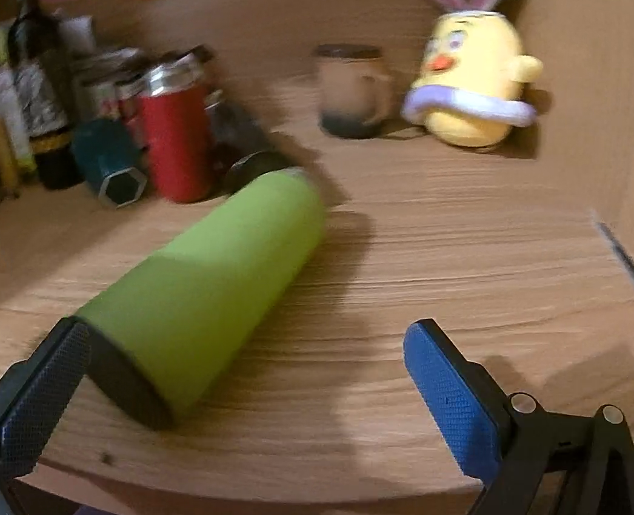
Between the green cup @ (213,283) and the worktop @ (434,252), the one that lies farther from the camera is the worktop.
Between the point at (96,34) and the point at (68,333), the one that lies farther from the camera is the point at (96,34).
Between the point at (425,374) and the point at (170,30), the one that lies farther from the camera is the point at (170,30).
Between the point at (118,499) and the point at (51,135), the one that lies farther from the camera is the point at (51,135).
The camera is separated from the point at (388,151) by 0.43 m.
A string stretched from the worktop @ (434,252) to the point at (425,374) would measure 0.18 m.
